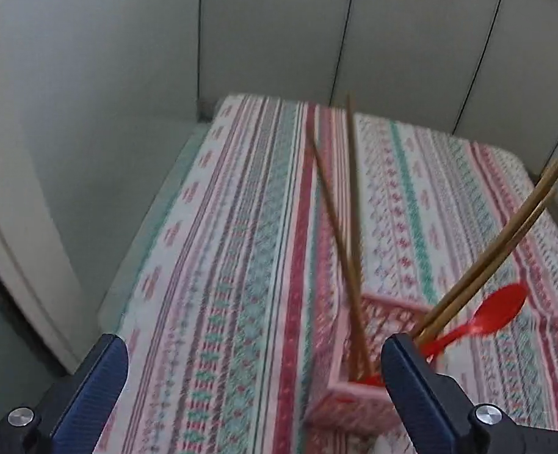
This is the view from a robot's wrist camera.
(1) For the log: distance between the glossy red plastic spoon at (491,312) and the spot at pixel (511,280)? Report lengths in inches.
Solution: It's about 10.8 in.
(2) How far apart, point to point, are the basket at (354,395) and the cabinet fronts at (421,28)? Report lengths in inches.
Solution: ~38.6 in
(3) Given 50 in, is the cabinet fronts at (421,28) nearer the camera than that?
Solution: yes
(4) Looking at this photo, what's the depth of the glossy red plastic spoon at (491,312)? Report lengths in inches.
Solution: Close to 8.1 in.
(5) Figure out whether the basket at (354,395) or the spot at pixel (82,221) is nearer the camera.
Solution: It looks like the basket at (354,395) is nearer.
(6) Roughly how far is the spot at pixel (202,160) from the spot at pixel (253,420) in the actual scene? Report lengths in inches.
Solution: approx 13.6 in
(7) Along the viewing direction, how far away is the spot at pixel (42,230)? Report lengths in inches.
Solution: Close to 10.3 in.
